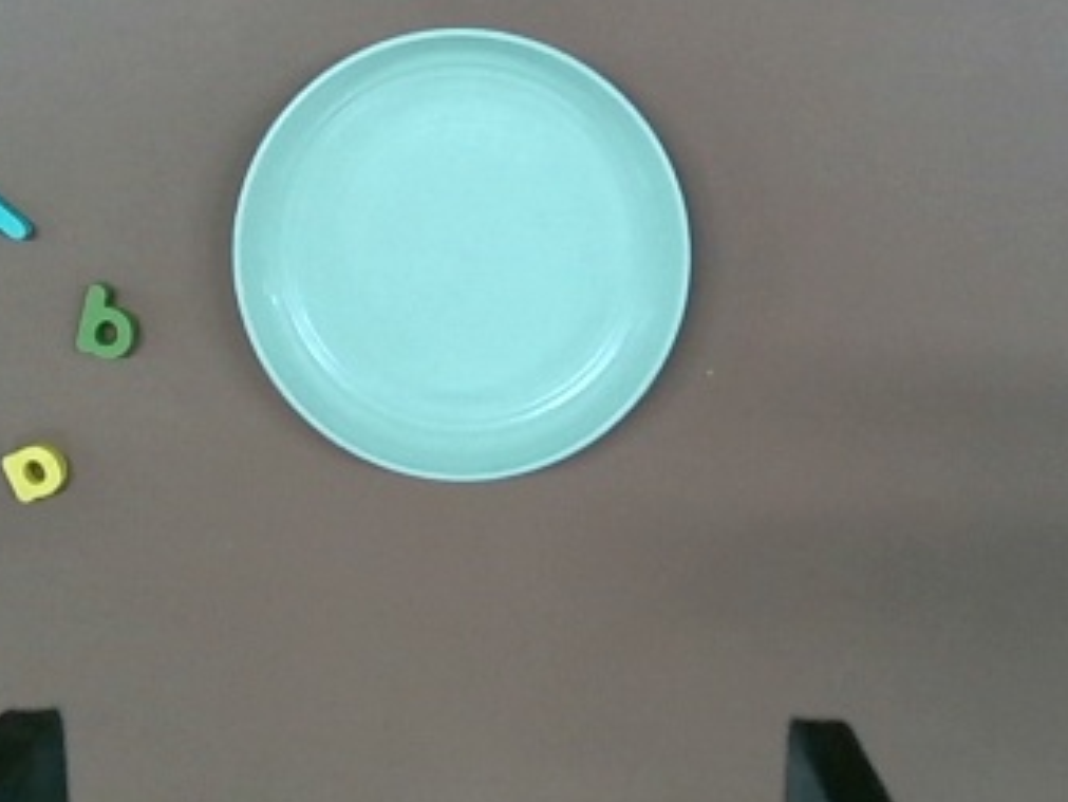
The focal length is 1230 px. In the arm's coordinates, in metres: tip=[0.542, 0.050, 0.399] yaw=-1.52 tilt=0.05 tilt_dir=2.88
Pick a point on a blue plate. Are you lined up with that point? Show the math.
Blue plate: pixel (464, 255)
Where the gripper would land: (498, 292)
Offset right in the image ≈ -0.014 m
Offset up in the image ≈ 0.018 m
Image right, in the arm's axes = (cos(yaw), sin(yaw)) = (cos(-1.52), sin(-1.52)) = (0.051, -0.999)
Image up, in the arm's axes = (-sin(yaw), cos(yaw)) = (0.999, 0.051)
Move = offset right × image right + offset up × image up = -0.014 × (0.051, -0.999) + 0.018 × (0.999, 0.051) = (0.017, 0.015) m
New position = tip + move = (0.542, 0.050) + (0.017, 0.015) = (0.559, 0.065) m
Distance to move = √(0.017² + 0.015²) = 0.023 m
Lined up (within 0.02 m)? 0.023 ≥ 0.02, so no
